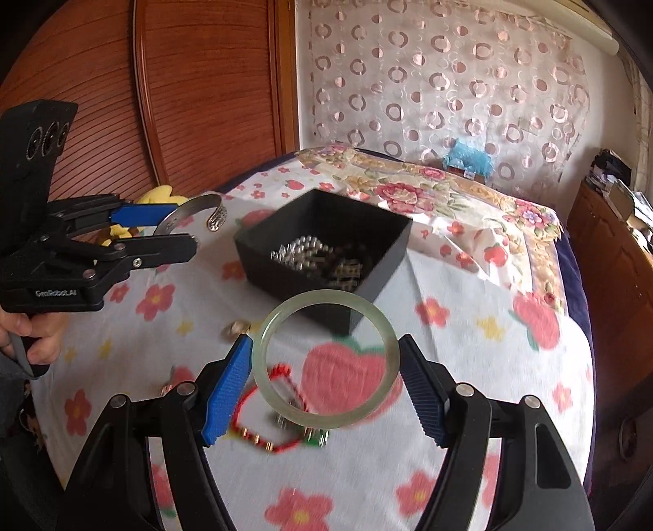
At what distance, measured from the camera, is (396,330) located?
21.0 centimetres

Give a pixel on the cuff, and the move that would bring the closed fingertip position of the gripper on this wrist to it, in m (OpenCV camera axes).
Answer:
[192,208], offset (-0.106, -0.089, 0.044)

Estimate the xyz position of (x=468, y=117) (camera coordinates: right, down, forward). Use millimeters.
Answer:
(1029, -1138, 1328)

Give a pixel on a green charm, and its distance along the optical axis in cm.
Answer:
[314, 438], 14.5 cm

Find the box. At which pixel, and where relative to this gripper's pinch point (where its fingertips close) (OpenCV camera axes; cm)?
(286, 282), offset (-3.3, -3.1, 7.7)

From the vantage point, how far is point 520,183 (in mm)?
1342

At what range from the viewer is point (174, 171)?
0.75 metres

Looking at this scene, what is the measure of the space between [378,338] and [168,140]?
93.0 cm

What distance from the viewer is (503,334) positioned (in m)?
0.20

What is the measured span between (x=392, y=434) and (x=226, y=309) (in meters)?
0.18

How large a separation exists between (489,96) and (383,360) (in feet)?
6.39

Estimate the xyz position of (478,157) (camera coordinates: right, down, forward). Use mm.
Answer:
(1108, -853, 1433)

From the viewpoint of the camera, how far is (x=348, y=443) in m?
0.14

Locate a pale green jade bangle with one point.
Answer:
(325, 417)

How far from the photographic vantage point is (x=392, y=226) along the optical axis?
0.816 ft

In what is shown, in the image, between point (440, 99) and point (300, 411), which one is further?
point (440, 99)

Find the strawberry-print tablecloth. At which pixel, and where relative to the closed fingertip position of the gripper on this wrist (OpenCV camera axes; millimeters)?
(387, 459), offset (41, 88, 4)

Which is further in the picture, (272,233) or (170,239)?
(272,233)

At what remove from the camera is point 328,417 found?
0.10 metres

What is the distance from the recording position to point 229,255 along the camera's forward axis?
11.38 inches

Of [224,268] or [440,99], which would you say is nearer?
[224,268]

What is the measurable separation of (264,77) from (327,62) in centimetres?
102.1
